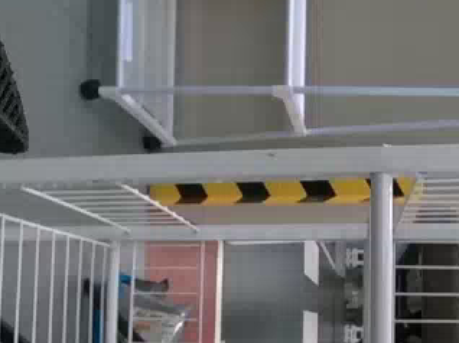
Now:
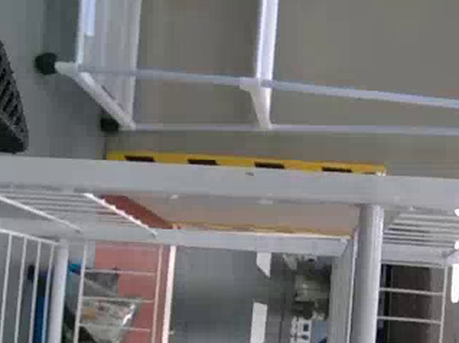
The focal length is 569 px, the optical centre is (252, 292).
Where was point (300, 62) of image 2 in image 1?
[334, 69]
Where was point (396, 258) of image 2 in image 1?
[421, 236]
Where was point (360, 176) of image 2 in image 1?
[369, 149]
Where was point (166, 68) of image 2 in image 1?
[203, 85]
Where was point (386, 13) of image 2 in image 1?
[413, 12]
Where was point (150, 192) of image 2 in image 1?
[186, 178]
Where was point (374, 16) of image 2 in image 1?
[402, 16]
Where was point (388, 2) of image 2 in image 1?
[415, 0]
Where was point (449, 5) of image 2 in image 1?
out of view
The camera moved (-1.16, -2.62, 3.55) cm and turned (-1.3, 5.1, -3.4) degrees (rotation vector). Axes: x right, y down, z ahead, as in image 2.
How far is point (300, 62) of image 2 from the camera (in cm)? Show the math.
Same point in image 1: (334, 69)
Lens distortion: small
Corrected for the turn = (334, 69) rotated by (1.3, -5.1, 3.4) degrees = (297, 60)
Parallax in x = 297 − 300 = -3 px, too small to triangulate
Depth by eye ≈ 158.2 cm
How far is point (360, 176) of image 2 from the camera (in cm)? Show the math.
Same point in image 1: (369, 149)
Lens distortion: small
Corrected for the turn = (369, 149) rotated by (1.3, -5.1, 3.4) degrees = (326, 143)
Parallax in x = 326 − 360 = -34 px
Pixels from centre = 326 − 252 = 74 px
Depth = (focal length × move right − pixels from centre × move ahead) / parallax = (569 × (-1.16) − 74 × 3.55) / (-34) = (-660.04 − 262.7) / (-34) = -922.74 / (-34) = 27.1 cm
